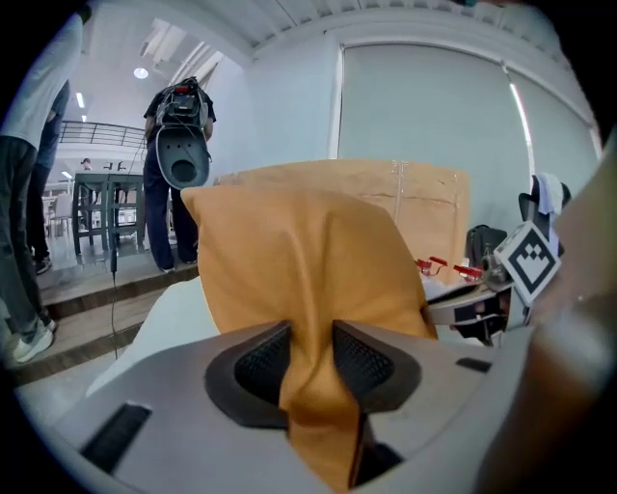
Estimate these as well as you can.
The distance between the lens and pixel (223, 146) is 1.25 meters.
The direct distance between pixel (261, 149) and pixel (419, 149) works out to 1.21 meters.
The distance from pixel (252, 146) to pixel (237, 134) is 0.32 meters.
